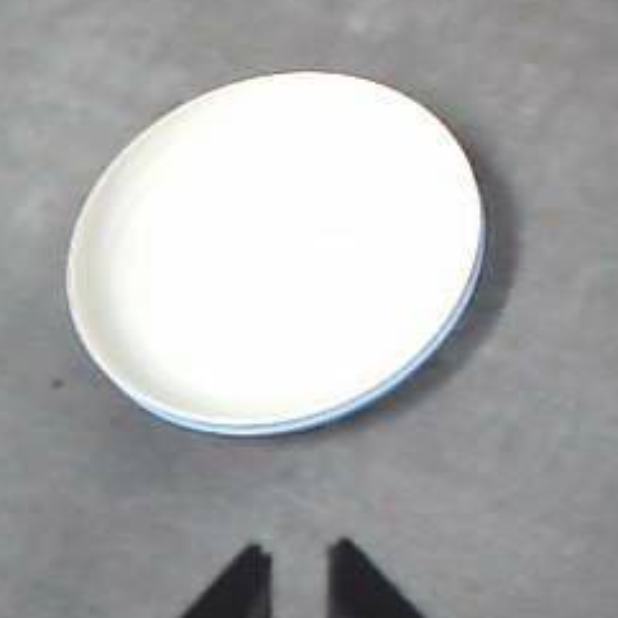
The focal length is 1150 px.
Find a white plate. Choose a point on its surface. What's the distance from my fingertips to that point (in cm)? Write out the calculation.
Where the fingertips would meet: pixel (302, 582), depth ≈ 12.3 cm
White plate: pixel (277, 251), depth ≈ 56.7 cm
Ahead = object depth − fingertip depth = 56.7 − 12.3 = 44.4 cm
Right of the fingertips ≈ -0.9 cm
Down from the fingertips ≈ -5.6 cm
Total distance = √(ahead² + right² + down²) = √(44.4² + (-0.9)² + (-5.6)²) = 44.8 cm
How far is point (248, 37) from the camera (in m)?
0.674
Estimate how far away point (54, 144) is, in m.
0.669
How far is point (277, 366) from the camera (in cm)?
52.8
